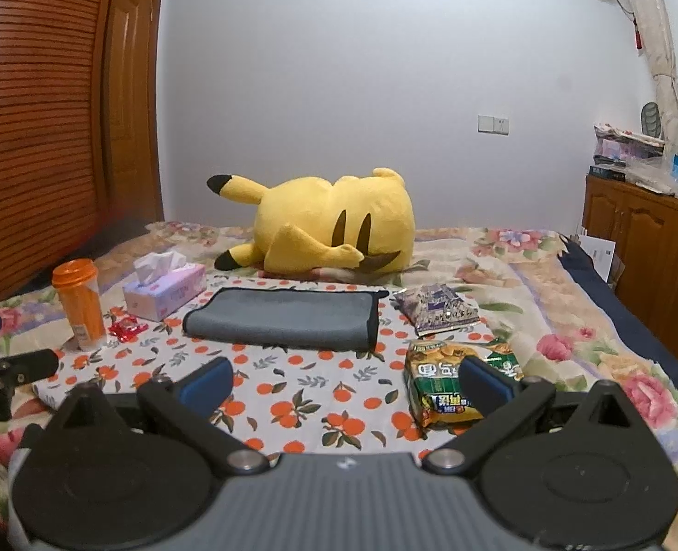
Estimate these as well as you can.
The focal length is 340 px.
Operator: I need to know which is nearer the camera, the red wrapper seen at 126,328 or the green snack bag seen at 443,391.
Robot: The green snack bag is closest.
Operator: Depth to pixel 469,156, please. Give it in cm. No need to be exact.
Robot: It's about 162 cm away.
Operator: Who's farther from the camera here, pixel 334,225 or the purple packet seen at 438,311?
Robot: That's pixel 334,225.
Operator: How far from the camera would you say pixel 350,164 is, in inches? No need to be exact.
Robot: Looks like 69 in.
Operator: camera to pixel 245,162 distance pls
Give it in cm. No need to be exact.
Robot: Maybe 184 cm.
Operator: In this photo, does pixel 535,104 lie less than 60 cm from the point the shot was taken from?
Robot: nope
